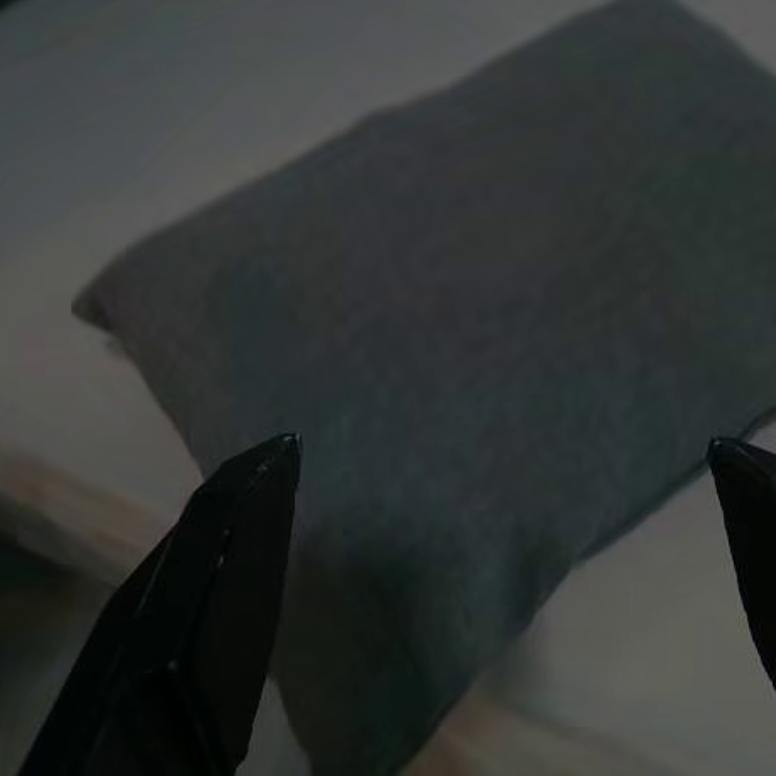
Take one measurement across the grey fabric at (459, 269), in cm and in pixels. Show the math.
Actual size ≈ 22.0 cm
Endpoints: (351, 132), (650, 511)
Size in pixels = √((650 − 351)² + (511 − 132)²) = 483 px
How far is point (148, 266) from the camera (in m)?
0.314
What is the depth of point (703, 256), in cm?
28.1
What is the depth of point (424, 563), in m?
0.225
